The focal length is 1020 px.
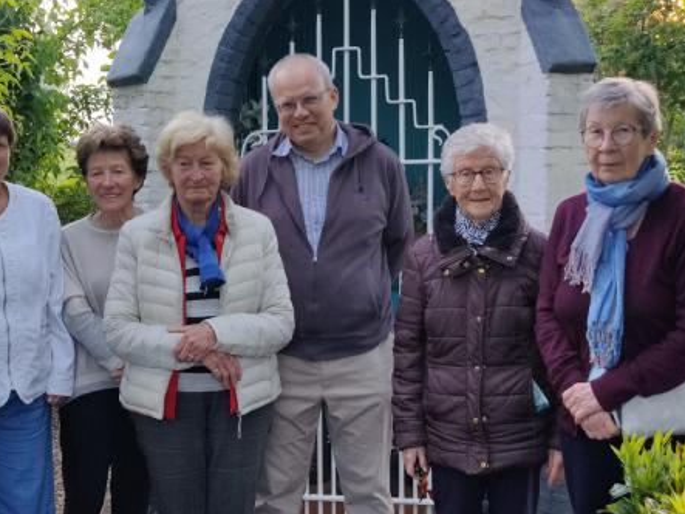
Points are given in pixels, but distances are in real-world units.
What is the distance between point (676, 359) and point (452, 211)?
860mm

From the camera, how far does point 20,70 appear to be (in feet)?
22.1

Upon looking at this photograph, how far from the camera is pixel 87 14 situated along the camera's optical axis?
1123 cm

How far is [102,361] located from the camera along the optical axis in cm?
364

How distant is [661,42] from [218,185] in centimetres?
800

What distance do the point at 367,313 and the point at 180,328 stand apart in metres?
0.79

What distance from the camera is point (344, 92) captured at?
5306 mm

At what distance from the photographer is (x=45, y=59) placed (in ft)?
23.4

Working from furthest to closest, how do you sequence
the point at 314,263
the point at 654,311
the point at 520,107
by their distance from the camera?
the point at 520,107
the point at 314,263
the point at 654,311

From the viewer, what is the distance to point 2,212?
11.4 feet

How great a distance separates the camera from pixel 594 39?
434 inches

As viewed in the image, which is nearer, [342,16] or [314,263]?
[314,263]

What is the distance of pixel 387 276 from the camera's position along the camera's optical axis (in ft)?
13.0

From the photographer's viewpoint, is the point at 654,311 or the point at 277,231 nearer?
the point at 654,311

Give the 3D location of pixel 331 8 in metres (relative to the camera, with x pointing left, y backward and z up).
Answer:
(0.06, -5.38, 1.30)

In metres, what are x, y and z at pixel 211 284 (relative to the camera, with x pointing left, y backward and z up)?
(0.44, -3.37, -0.09)

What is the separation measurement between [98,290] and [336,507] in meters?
2.22

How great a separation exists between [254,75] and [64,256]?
202 cm

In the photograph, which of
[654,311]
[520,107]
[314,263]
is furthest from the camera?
[520,107]

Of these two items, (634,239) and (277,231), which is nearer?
(634,239)

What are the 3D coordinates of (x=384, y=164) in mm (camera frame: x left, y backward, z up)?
(-154, -3887, 346)

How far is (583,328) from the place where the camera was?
3232 millimetres

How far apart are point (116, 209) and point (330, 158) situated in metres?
0.81
